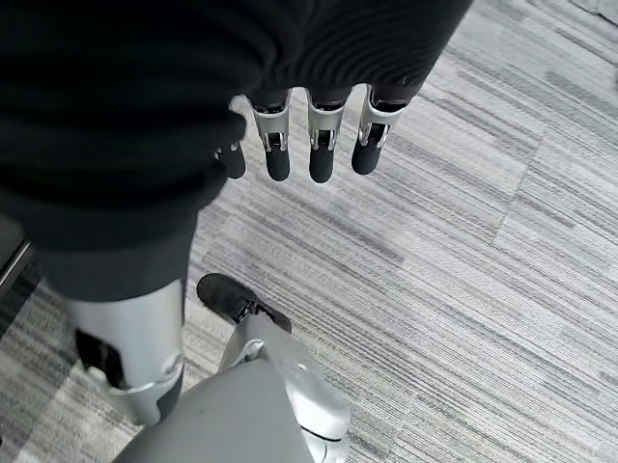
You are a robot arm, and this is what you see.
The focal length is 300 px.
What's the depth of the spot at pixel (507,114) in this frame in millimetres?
620

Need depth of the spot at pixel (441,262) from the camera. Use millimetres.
562

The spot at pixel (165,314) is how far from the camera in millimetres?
71

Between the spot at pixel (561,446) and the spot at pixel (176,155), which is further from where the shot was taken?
spot at pixel (561,446)

